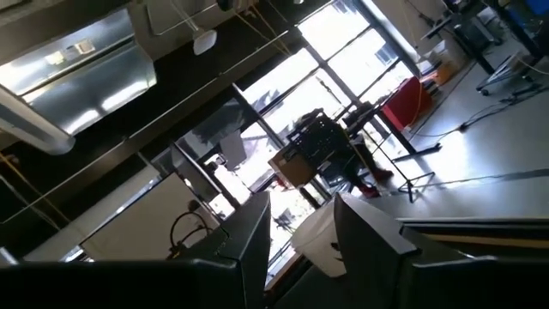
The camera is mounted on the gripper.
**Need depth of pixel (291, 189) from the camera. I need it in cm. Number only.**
276.2

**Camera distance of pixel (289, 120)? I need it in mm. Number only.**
4215

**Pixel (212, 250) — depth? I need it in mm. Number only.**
61

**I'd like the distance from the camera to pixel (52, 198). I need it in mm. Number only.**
3110

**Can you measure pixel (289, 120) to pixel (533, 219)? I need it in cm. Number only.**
389.3

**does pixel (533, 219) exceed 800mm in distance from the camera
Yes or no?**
No.

